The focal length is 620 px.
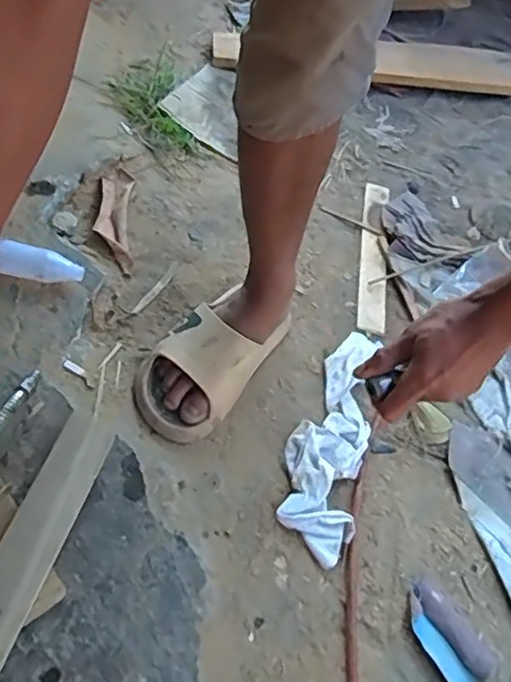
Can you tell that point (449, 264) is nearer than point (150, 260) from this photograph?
No

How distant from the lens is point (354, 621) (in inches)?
25.94

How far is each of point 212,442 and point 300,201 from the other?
288 millimetres

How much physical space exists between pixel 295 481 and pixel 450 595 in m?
0.195

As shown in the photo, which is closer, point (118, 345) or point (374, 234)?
point (118, 345)

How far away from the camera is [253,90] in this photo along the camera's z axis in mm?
524

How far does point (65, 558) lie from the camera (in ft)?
1.879

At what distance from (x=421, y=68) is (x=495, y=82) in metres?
0.160

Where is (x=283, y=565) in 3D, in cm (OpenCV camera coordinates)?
(2.8, 22.4, 66.7)

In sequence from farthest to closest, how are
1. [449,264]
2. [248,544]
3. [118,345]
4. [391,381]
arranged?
[449,264], [118,345], [248,544], [391,381]

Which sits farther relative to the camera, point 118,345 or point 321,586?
point 118,345

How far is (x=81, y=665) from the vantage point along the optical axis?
0.537 meters

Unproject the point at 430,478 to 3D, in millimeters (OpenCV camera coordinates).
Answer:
(208, 159, 773)

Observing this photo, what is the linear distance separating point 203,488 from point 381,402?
0.220 meters

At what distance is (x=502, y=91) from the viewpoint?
1244 mm

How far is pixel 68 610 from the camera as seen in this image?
55.6cm

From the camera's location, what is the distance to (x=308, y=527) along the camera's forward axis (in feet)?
2.265

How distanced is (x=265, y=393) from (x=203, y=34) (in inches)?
32.92

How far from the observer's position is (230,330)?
0.720 meters

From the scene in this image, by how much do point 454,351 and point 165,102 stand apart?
700 millimetres

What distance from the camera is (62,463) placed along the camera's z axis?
0.595 metres

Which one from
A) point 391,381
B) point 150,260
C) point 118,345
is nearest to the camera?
point 391,381

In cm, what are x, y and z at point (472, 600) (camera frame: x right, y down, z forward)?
(22.8, 26.8, 69.9)
